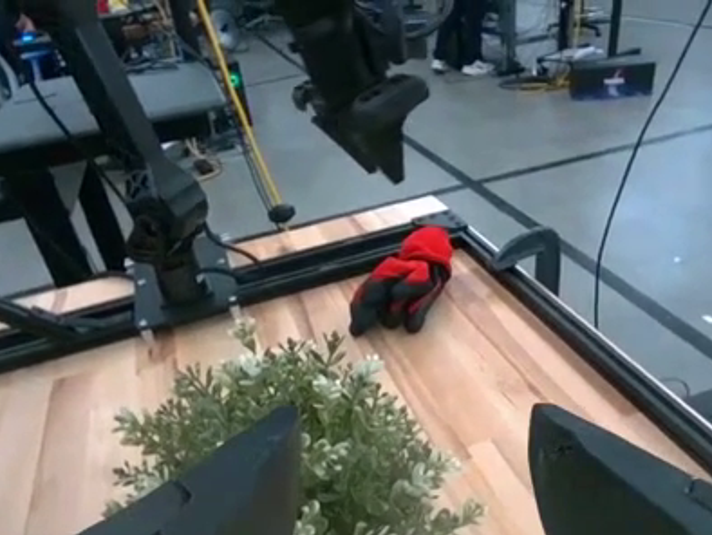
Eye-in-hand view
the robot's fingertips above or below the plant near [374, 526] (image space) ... above
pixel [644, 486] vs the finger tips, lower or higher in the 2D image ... lower
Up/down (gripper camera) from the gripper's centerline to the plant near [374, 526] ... down
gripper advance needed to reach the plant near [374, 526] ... 12 cm
